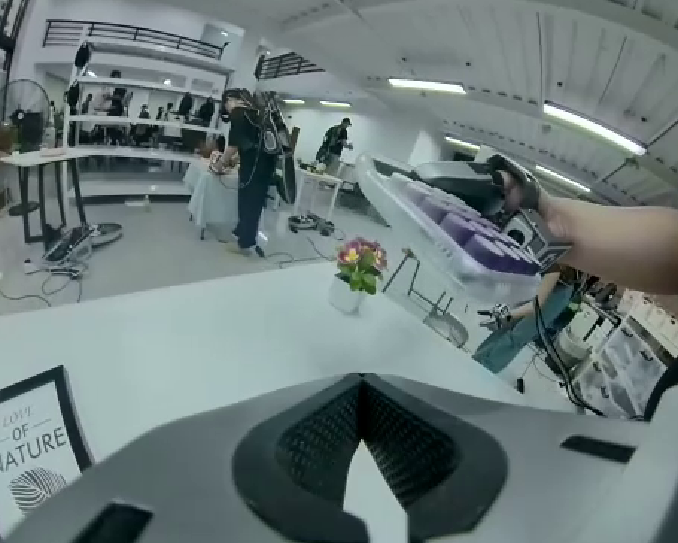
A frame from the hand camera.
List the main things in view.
Gripper, white table, potted flower, framed print, tray of purple items, people, fan, shelves, ceiling lights

Tell me: the spot at pixel (373, 129) or the point at (455, 228), which is nearer the camera?
the point at (455, 228)

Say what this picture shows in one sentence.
A wide-angle view from a gripper shows a white table with a potted flower, a raised tray of purple items, and people working in a large room.

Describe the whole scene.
A gripper is held over a white table with a small potted flower and a black-framed print on it, while an arm at the right holds a clear tray of purple items. Behind the table is a bright, busy room with people standing at other tables, a fan, white shelves and cables on the floor. Long ceiling lights run overhead.

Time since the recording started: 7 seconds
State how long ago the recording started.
The recording started 7 seconds ago.

Give me the range from the camera to the spot at pixel (237, 133). No need to be exact.
1.5m

How much distance separates the camera from the spot at pixel (233, 118)? No need to be exact.
1.5m

So how far is the point at (455, 228) from the spot at pixel (459, 63)? No need to be exact.
3.7m

